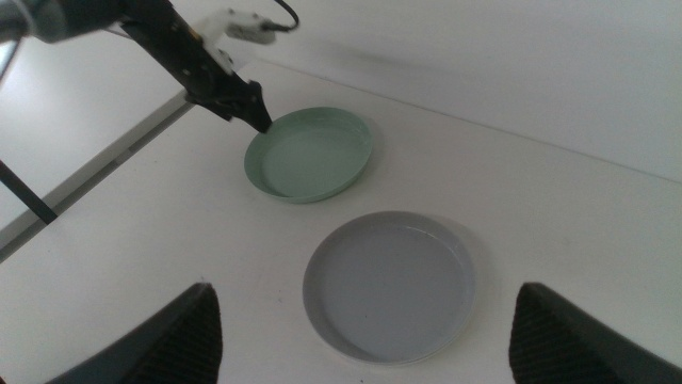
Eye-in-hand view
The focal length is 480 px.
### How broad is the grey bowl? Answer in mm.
182 millimetres

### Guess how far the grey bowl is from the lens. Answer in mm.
522 millimetres

